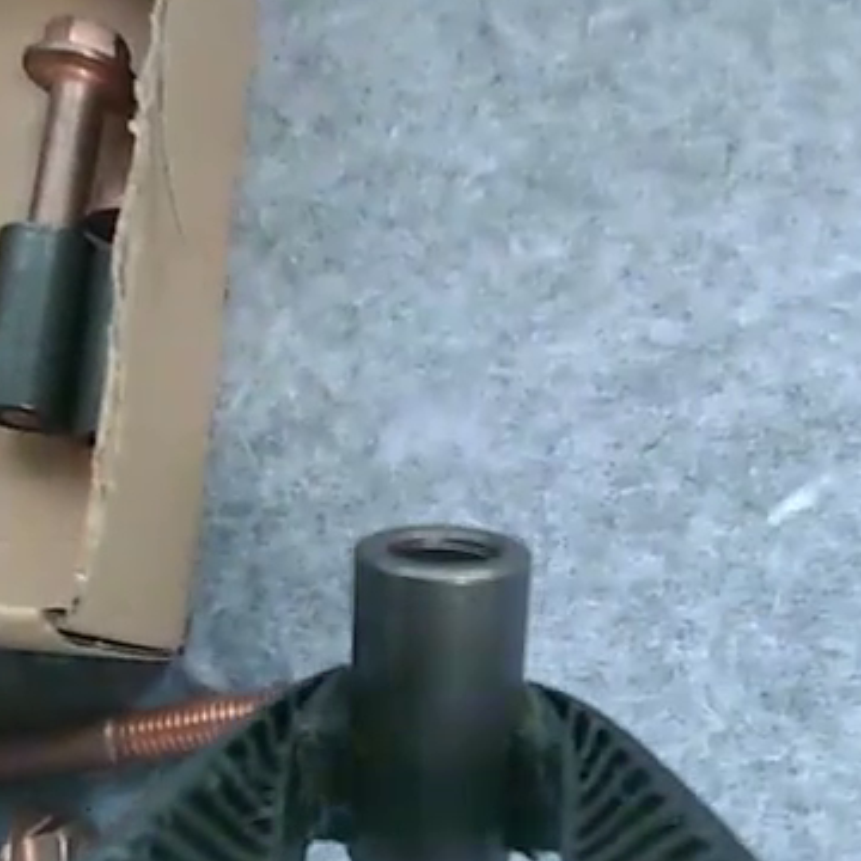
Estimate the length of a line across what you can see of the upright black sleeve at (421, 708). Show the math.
Actual size ≈ 1.8 cm
Opposite edges: (349, 707), (522, 711)
Size in pixels = √((522 − 349)² + (711 − 707)²) = 173 px
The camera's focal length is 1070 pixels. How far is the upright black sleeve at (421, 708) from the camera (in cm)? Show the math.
Depth = focal length × actual size ÷ size in pixels = 1070 × 1.8 ÷ 173 = 11.1 cm
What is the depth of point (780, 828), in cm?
17.8
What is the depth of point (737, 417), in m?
0.193
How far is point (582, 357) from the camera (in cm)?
19.7
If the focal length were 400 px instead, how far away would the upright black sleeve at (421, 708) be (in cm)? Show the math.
Depth = focal length × actual size ÷ size in pixels = 400 × 1.8 ÷ 173 = 4.2 cm
